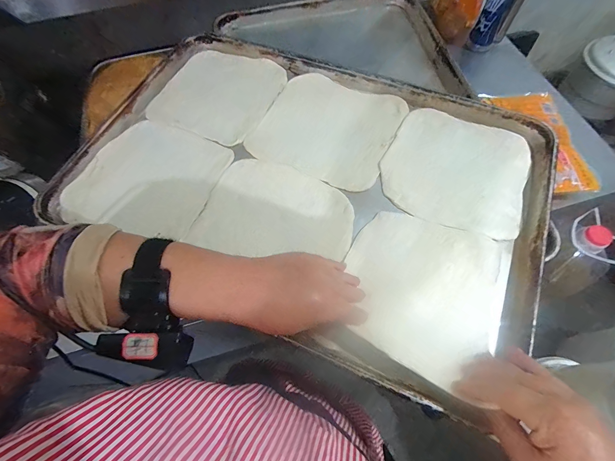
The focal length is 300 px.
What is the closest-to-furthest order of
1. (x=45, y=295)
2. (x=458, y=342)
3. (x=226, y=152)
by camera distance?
(x=45, y=295) < (x=458, y=342) < (x=226, y=152)

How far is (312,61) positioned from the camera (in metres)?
0.487

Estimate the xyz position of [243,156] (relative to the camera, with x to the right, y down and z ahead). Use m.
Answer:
(-0.092, -0.107, 0.432)

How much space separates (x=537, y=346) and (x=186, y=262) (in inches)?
61.41

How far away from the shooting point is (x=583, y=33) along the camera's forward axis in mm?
1317

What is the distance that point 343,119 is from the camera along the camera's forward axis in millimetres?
459

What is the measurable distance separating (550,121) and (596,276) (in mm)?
713

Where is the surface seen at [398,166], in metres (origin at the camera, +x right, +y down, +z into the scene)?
(0.125, -0.088, 0.412)

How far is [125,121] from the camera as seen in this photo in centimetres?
46.5

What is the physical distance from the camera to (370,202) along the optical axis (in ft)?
1.283

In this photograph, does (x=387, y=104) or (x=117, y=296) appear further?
(x=387, y=104)

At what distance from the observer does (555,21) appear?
4.138 feet

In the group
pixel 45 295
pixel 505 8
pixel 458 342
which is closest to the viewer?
pixel 45 295

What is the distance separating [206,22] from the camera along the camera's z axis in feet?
2.273

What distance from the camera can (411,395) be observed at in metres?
0.281

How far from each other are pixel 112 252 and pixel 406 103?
439mm

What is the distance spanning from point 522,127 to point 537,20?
1.277 metres

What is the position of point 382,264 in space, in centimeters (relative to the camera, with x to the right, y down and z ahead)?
(9.1, 4.1, 35.9)

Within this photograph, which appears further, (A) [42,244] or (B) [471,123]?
(B) [471,123]

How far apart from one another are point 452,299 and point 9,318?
1.292 ft

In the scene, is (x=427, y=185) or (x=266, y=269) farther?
(x=427, y=185)

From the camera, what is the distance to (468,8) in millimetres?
857

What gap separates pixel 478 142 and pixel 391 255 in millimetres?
220
